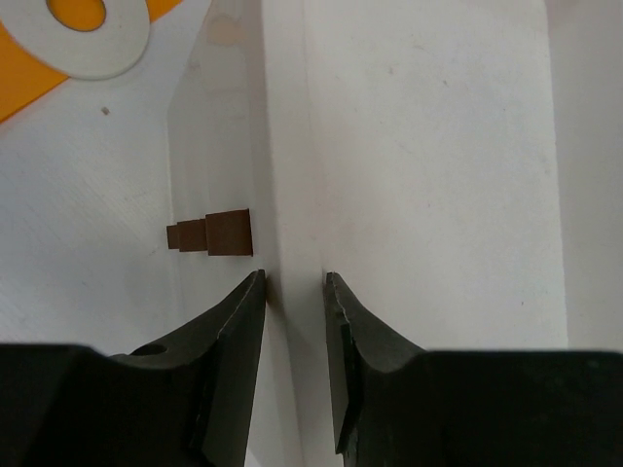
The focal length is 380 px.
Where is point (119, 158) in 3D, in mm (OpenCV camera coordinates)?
(-168, -71, 330)

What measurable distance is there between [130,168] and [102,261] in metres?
0.084

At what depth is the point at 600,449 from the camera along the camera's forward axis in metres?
0.029

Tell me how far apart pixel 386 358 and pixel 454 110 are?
25.0 centimetres

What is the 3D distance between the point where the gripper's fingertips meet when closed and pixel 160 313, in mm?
241

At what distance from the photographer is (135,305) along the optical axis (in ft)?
1.102

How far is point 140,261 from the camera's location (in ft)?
1.109

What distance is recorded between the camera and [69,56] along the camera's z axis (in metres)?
0.306

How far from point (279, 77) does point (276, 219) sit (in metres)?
0.051

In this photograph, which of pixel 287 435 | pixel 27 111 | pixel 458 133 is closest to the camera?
pixel 287 435

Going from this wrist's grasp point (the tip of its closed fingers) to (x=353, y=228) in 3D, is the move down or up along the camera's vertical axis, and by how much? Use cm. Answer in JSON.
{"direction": "up", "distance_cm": 2.3}

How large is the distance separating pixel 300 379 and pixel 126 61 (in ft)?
1.058

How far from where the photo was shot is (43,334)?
0.998ft

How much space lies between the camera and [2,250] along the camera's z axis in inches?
11.50

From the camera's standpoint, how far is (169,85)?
0.348 metres

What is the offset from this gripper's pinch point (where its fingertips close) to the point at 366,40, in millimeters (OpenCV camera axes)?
(42, -146, 97)

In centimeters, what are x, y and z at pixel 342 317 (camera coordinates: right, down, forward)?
(0.8, 2.0, 9.7)

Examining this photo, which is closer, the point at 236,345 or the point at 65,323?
the point at 236,345

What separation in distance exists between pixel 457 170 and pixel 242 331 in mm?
230

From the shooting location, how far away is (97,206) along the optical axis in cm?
32.2

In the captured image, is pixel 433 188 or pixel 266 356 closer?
pixel 266 356

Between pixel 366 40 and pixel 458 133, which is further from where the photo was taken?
pixel 458 133

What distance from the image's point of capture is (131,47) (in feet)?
1.082

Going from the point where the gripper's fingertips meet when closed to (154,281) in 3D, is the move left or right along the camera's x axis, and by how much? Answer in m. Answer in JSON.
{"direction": "left", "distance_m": 0.136}

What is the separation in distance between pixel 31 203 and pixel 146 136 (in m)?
0.106

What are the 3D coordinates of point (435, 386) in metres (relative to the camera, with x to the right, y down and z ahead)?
(0.011, 0.013, 0.032)

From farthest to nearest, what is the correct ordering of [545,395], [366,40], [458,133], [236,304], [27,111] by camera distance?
[27,111] > [458,133] > [366,40] > [236,304] > [545,395]
